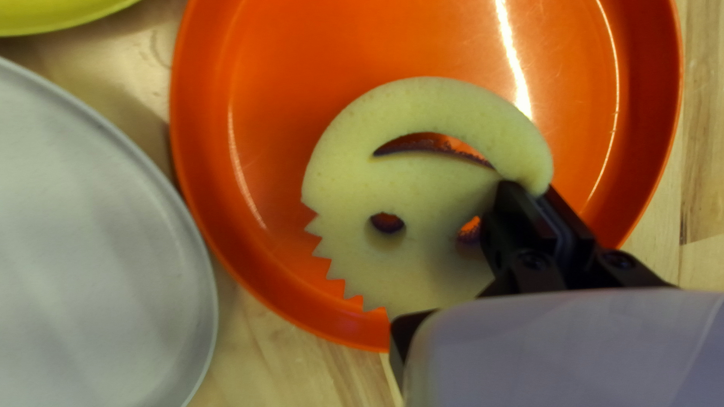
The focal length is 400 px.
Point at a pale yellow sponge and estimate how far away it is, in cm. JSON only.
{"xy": [413, 271], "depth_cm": 16.6}
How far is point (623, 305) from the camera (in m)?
0.07
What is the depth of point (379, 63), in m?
0.20
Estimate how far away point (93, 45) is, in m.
0.18
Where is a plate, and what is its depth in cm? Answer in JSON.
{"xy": [280, 58], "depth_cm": 19.2}
